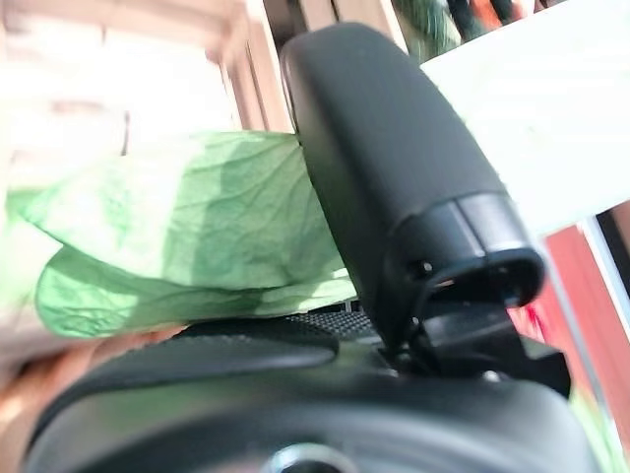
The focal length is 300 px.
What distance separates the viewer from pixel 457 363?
5.4cm

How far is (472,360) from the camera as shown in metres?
0.05

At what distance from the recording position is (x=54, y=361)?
0.27m

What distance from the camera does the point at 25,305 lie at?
29.5 centimetres
